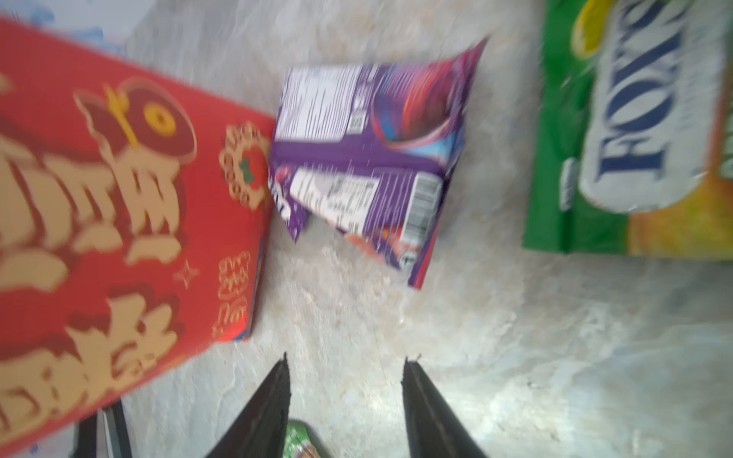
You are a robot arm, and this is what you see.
How much distance separates the camera from the spot at pixel [339, 242]?
[A] 8.2 inches
[B] 12.6 inches
[C] 5.4 inches
A
What's the camera depth reading for the red paper bag at [118, 199]?
[A] 4.7 inches
[B] 7.1 inches
A
What's the z-distance of the purple packet at [368, 158] from the camera?
[A] 3.7 inches
[B] 2.1 inches
[C] 10.7 inches
[D] 6.3 inches
D
Distance of the spot at pixel [428, 122] from the lens?
[A] 5.7 inches
[B] 12.0 inches
A
If I'm looking through this camera, how far away is the spot at pixel [430, 142]?
[A] 10.5 inches
[B] 5.6 inches
B
What's the depth of the spot at pixel [362, 28] in this frame?
[A] 8.0 inches
[B] 5.1 inches
A
What distance separates the spot at pixel [526, 428] from the camera?
[A] 5.6 inches
[B] 2.6 inches
A
How far is the red paper bag at [118, 199] from the purple packet at [368, 158]?
[A] 5.0 inches
[B] 20.1 inches
[C] 10.1 inches
A
